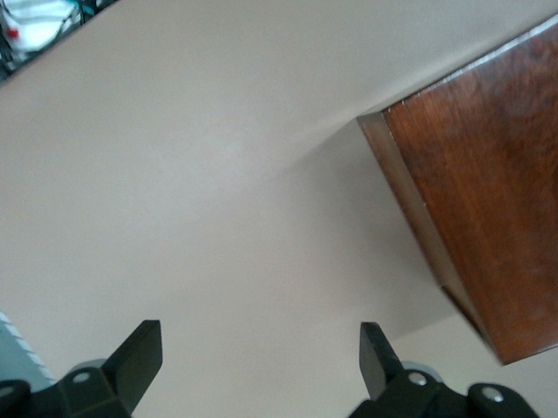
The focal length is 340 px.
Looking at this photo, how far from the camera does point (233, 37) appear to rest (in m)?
0.545

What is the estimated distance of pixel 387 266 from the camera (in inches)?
24.26

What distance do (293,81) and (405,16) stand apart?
196 millimetres

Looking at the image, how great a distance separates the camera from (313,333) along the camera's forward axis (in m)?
0.663

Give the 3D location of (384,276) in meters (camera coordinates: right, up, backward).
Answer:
(0.190, -0.118, -0.621)

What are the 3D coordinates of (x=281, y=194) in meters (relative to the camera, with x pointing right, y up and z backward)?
(-0.001, 0.032, -0.602)

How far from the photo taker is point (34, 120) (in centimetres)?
60.9

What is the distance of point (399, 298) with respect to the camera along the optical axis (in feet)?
2.063

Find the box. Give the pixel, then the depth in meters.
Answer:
(488, 192), 0.365 meters

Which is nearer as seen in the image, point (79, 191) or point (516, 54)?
point (516, 54)

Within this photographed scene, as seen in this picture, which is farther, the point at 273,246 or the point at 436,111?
the point at 273,246

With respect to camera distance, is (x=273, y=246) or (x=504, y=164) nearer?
(x=504, y=164)

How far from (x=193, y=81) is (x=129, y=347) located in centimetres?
52.7

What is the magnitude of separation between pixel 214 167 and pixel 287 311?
1.008ft

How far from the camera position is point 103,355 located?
2.366 feet

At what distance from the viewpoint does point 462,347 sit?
64.2cm

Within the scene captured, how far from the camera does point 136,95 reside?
58.2cm

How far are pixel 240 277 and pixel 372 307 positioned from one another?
258 millimetres
